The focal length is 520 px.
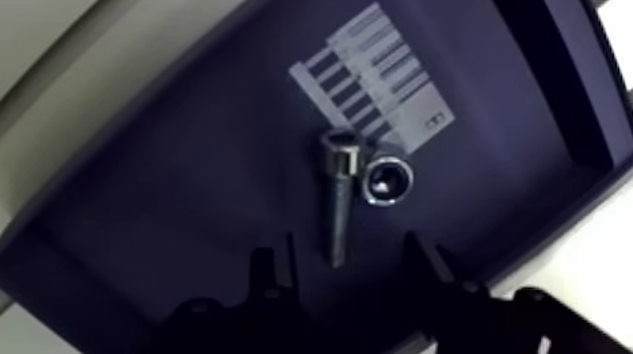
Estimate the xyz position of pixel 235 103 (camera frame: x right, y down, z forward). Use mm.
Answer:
(-26, -23, 163)

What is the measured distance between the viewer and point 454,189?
18.9 cm

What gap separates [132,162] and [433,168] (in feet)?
0.343

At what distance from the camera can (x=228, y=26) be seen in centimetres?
14.0

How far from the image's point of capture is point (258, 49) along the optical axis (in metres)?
0.157

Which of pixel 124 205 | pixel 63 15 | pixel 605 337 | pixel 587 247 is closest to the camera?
pixel 605 337

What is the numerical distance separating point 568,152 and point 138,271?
0.567 feet

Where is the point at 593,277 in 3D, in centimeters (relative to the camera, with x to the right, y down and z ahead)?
(13.2, 4.5, 21.9)

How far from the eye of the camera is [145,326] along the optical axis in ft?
0.622

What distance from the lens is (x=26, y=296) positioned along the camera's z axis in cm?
15.2

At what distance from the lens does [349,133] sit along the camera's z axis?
0.552 feet

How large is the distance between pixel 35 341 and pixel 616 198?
26.4 centimetres

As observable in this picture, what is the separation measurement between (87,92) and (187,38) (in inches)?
1.50

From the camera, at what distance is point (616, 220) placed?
0.207m

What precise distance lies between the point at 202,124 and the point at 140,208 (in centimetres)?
3.8

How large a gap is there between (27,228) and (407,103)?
0.453 ft

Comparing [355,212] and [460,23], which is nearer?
[460,23]

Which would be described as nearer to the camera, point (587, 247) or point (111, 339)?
point (111, 339)

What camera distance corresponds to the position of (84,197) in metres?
0.167

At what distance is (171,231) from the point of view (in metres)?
0.178

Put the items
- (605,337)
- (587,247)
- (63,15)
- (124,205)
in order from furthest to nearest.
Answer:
(587,247)
(124,205)
(63,15)
(605,337)

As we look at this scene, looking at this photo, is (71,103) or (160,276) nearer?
(71,103)

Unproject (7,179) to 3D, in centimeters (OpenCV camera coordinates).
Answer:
(-11.1, 0.0, 16.5)
